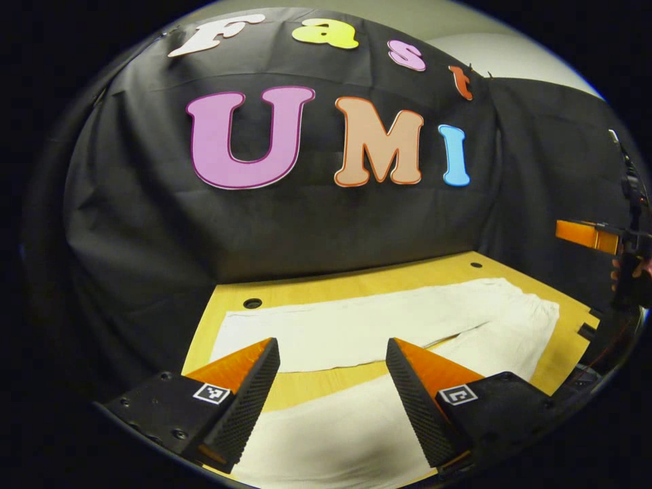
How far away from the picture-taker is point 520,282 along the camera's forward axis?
18.87 inches

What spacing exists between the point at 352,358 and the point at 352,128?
1.977 ft

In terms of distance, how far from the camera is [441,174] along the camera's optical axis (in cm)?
61.0

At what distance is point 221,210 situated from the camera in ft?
1.610

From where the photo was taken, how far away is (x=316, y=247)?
590mm

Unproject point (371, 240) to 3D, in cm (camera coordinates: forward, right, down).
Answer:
(62.0, 13.3, -1.3)

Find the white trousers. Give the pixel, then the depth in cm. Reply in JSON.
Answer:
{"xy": [364, 326], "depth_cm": 40.6}

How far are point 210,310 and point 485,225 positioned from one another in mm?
1008

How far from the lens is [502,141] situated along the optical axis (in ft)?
2.016

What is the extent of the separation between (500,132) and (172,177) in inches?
48.36

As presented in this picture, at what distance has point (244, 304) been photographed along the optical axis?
498 mm

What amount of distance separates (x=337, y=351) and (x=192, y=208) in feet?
1.614

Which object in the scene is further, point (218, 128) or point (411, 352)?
point (218, 128)

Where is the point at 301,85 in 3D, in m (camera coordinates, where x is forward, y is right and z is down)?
(0.425, -0.072, -0.475)

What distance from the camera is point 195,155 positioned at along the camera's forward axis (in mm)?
420

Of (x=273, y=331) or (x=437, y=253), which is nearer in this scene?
(x=273, y=331)

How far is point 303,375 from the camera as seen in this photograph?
0.291 metres

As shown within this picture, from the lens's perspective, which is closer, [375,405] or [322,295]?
[375,405]

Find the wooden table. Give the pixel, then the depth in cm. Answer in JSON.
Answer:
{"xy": [377, 275], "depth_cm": 62.5}
